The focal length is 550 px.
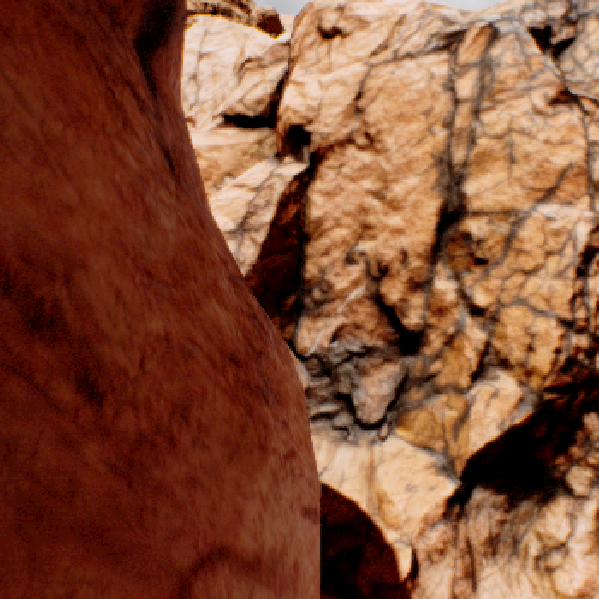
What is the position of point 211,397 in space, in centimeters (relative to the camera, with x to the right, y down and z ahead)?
(-41, 46, 257)

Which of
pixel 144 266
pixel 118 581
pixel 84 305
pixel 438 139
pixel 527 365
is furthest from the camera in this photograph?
pixel 438 139

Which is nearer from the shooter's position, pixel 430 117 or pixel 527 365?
pixel 527 365

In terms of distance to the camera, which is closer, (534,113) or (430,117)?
(534,113)

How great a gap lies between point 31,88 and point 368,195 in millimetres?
18350

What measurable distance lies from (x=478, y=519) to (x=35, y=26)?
17.6 metres

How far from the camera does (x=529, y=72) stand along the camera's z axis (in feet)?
57.7

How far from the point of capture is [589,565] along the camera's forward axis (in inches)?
616

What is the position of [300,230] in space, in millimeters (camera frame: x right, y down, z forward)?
(37, -2577, 20296)

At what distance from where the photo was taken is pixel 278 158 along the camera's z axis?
72.6 ft

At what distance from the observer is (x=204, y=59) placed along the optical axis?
40494mm

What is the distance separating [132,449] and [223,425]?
2.34ft

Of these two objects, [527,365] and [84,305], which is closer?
[84,305]

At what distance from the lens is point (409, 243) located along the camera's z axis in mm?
18717

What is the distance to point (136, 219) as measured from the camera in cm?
245

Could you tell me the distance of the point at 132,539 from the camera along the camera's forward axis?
1.79m

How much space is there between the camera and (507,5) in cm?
2001

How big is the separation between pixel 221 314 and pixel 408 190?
16868mm

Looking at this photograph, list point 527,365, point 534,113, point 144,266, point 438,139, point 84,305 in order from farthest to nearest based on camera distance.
1. point 438,139
2. point 534,113
3. point 527,365
4. point 144,266
5. point 84,305

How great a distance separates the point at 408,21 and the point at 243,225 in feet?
33.9

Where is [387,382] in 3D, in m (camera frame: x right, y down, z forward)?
(3.07, 2.88, 19.03)

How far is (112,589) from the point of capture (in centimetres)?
165

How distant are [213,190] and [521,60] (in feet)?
40.7
